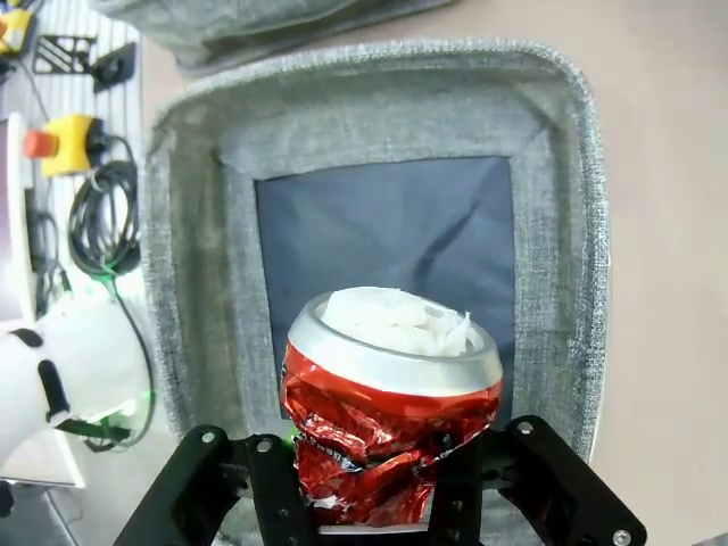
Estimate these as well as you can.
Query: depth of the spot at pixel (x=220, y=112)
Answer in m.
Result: About 0.223 m from the camera.
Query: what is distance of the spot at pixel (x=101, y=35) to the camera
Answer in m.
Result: The spot at pixel (x=101, y=35) sits about 0.438 m away.
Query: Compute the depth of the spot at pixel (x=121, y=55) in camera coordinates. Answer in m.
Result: The spot at pixel (x=121, y=55) sits about 0.433 m away.
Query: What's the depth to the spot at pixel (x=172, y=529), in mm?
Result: It's about 71 mm away.
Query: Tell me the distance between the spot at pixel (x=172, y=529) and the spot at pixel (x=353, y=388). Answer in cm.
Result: Best guess: 5.4 cm.
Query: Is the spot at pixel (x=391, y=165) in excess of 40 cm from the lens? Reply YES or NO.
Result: NO
